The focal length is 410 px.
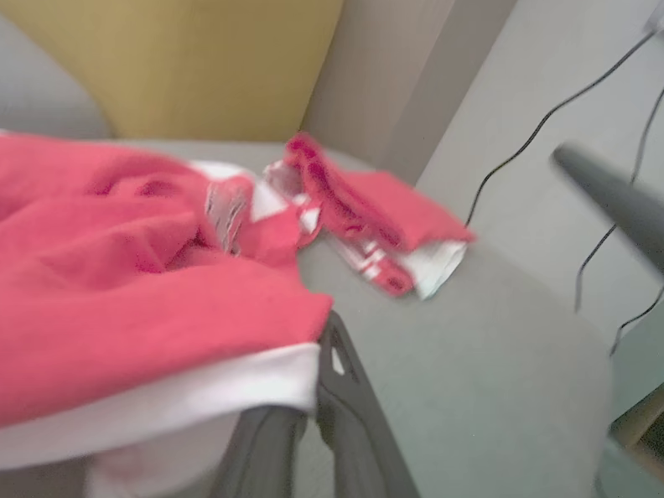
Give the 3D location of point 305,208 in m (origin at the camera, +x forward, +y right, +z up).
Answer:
(0.348, -0.022, 0.034)

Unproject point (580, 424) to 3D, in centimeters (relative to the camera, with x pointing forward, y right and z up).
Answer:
(31.7, 19.6, -13.8)

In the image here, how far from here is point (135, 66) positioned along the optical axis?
21.48 inches

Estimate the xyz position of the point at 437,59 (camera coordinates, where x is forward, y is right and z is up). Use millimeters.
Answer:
(688, 167, 300)

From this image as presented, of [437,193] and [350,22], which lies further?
[437,193]

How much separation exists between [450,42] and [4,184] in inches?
26.68

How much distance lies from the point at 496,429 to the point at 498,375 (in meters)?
0.056

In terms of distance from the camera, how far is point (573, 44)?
2.516 ft

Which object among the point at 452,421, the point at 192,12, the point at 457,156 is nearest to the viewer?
the point at 452,421

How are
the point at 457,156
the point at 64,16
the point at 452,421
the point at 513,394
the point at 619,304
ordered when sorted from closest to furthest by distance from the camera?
the point at 452,421 → the point at 513,394 → the point at 64,16 → the point at 619,304 → the point at 457,156

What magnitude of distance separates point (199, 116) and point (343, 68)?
28.4 cm

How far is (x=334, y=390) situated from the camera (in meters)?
0.075

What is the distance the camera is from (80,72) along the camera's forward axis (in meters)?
0.604

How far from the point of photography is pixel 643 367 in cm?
75.7

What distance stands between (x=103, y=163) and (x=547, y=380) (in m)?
0.363

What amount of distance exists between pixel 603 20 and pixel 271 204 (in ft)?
2.439

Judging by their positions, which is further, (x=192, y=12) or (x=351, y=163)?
(x=351, y=163)

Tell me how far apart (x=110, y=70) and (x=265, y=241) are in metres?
0.466

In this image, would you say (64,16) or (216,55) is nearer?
(216,55)

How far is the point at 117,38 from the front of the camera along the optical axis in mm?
548

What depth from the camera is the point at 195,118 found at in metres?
0.581

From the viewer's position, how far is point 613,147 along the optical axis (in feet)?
2.497

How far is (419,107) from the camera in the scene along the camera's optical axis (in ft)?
2.422
